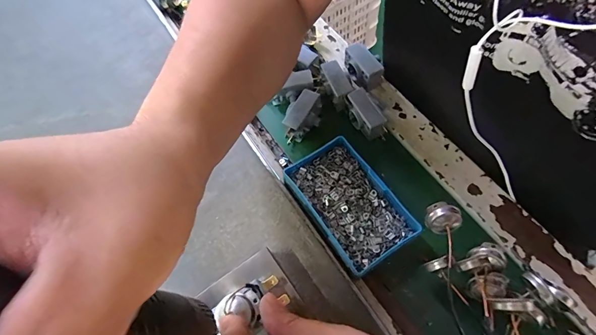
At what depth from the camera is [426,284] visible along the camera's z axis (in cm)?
29.2

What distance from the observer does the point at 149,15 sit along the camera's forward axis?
422 millimetres

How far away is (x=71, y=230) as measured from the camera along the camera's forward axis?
81 mm

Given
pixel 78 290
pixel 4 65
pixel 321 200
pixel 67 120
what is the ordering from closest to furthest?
pixel 78 290 < pixel 321 200 < pixel 67 120 < pixel 4 65

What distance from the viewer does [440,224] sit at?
0.885ft

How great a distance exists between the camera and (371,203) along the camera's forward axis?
32.1cm

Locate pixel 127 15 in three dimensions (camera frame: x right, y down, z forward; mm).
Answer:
(-210, -187, 428)

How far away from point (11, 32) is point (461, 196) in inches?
22.01

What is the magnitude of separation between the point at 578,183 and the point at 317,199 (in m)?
0.207

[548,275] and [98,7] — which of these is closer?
[548,275]

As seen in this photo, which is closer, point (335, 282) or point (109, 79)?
point (335, 282)

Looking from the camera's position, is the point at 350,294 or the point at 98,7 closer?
the point at 350,294

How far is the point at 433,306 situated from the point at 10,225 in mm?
281

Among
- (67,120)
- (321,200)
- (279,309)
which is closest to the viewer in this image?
(279,309)

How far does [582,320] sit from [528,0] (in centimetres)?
23.9

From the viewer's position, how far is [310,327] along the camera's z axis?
0.654ft

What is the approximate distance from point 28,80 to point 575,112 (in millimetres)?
523

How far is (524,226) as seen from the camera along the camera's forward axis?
0.987ft

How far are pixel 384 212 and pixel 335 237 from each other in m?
0.053

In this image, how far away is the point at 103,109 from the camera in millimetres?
367

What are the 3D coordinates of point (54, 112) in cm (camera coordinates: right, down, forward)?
(-26.3, -6.0, 37.4)

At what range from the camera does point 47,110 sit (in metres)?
0.375

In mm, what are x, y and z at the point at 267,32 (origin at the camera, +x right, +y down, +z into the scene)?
(-20, -88, 227)
